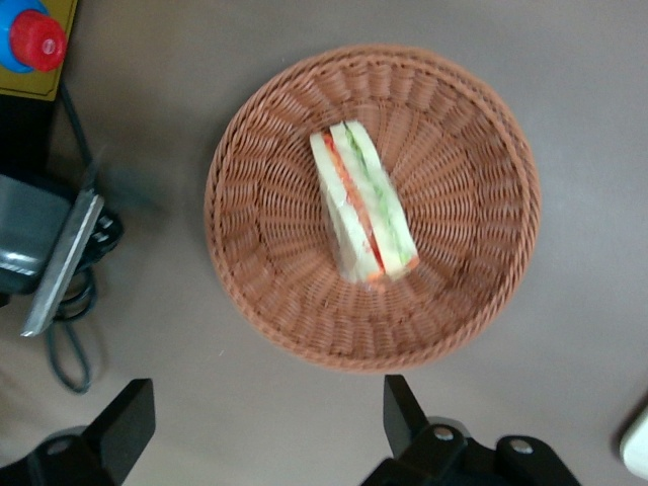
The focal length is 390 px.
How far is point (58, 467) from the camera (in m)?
0.093
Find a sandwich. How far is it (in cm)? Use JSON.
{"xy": [377, 245], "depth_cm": 28.4}
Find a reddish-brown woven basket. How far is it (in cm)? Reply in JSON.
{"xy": [453, 147], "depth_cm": 36.4}
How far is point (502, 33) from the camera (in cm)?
35.0
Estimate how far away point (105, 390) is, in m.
0.468
